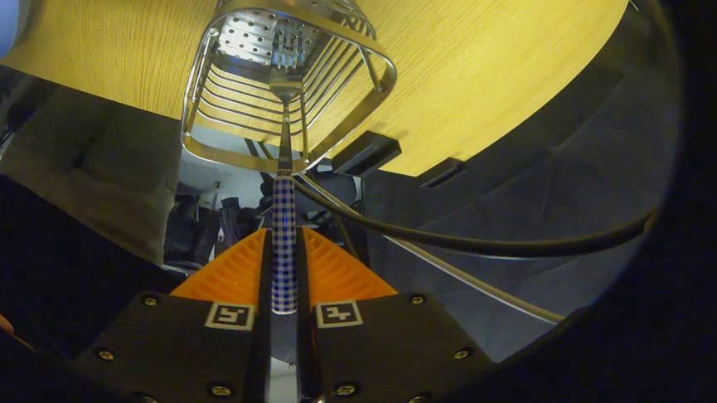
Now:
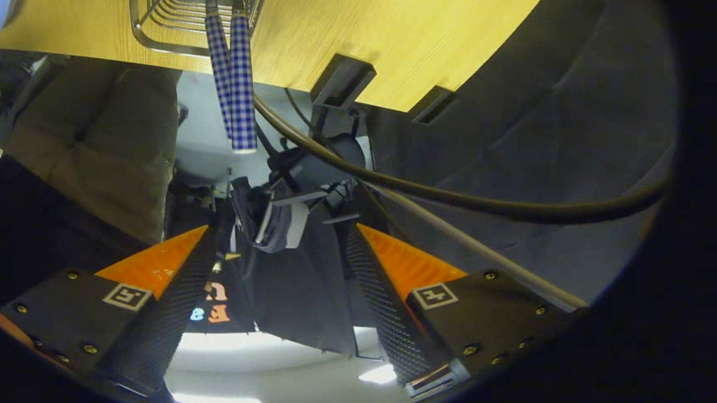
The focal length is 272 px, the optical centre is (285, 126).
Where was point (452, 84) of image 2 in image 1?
[464, 156]
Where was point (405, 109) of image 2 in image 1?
[415, 174]
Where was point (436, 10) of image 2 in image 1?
[474, 97]
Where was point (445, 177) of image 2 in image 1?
[431, 220]
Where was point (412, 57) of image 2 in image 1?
[436, 135]
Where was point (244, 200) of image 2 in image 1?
[234, 221]
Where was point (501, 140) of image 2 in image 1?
[492, 193]
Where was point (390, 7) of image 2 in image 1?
[434, 93]
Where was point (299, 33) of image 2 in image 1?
[338, 109]
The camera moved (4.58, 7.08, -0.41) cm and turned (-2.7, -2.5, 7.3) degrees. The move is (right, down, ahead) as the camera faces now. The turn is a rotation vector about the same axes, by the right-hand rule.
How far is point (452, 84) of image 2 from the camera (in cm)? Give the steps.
In image 1: (464, 156)
Lens distortion: too large to triangulate
Depth by eye ≈ 34.1 cm
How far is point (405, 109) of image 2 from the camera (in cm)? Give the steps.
In image 1: (415, 174)
Lens distortion: too large to triangulate
Depth by eye ≈ 38.6 cm
